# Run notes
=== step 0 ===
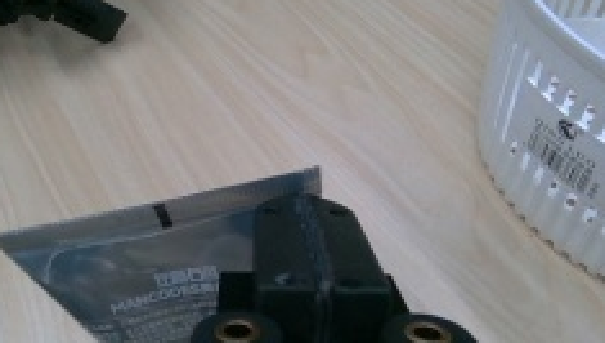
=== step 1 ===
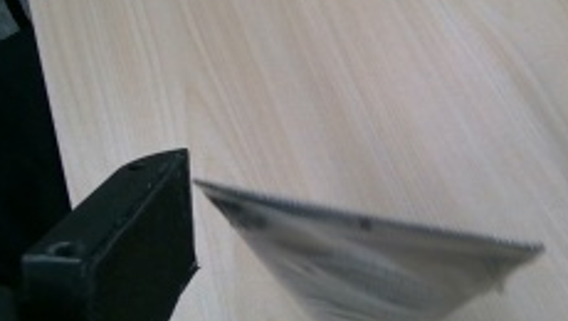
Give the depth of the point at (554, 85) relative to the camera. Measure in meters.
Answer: 0.248 m.
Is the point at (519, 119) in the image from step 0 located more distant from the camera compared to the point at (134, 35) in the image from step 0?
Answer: No.
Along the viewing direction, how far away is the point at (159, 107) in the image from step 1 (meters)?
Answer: 0.275 m.
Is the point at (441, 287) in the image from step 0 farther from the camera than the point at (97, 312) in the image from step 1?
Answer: Yes.
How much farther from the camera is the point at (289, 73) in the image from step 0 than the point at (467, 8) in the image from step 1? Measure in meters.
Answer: 0.061 m.
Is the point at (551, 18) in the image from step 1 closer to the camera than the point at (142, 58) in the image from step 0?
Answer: Yes.
